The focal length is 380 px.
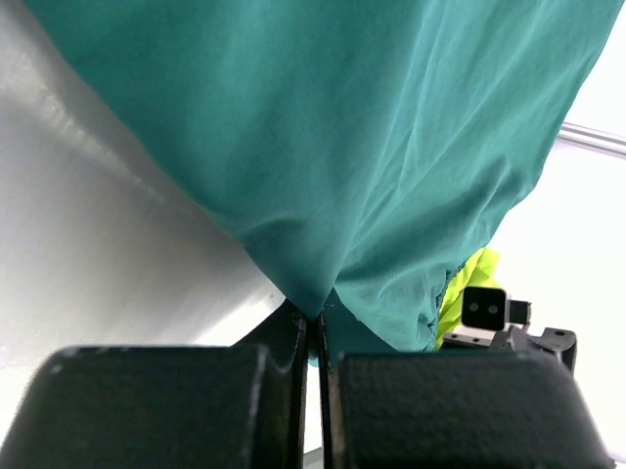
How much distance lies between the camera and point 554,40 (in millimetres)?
194

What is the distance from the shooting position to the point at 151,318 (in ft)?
0.374

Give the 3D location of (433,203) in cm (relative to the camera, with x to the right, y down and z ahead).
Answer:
(6.4, -1.7, 20.5)

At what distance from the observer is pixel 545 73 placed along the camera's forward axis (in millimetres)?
200

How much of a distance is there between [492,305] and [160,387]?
39.4cm

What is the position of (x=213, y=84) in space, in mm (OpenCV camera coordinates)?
(-22, -33, 85)

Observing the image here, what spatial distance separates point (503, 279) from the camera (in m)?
0.809

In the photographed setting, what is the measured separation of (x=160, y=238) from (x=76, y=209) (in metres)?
0.024

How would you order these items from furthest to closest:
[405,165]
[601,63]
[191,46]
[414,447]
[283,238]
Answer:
[601,63], [405,165], [283,238], [191,46], [414,447]

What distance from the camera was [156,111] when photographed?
8.2 centimetres

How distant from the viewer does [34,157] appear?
0.074 metres

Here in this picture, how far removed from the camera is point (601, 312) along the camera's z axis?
72.4 centimetres

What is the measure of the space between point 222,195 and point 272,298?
2.85 inches

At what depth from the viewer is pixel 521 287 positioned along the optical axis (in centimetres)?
79.1

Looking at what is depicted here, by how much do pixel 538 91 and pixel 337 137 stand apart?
15.4 cm

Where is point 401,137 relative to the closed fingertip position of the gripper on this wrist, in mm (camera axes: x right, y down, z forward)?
(37, -57, 4)

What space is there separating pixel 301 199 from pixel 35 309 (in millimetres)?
70

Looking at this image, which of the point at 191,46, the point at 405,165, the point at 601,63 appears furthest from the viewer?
the point at 601,63

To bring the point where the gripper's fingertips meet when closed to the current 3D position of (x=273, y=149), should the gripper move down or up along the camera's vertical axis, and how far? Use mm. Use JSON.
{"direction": "up", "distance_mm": 41}

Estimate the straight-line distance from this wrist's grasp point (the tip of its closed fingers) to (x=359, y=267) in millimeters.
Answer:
36

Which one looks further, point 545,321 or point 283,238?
point 545,321

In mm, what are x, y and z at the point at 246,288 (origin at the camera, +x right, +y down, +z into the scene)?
(-25, 20, 146)

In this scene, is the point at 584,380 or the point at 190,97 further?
the point at 584,380

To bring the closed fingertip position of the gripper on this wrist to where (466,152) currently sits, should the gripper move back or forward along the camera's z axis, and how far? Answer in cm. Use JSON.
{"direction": "forward", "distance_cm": 5.1}

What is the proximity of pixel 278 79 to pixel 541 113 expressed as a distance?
0.636 feet

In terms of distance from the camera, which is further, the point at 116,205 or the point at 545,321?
the point at 545,321

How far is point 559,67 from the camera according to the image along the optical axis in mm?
203
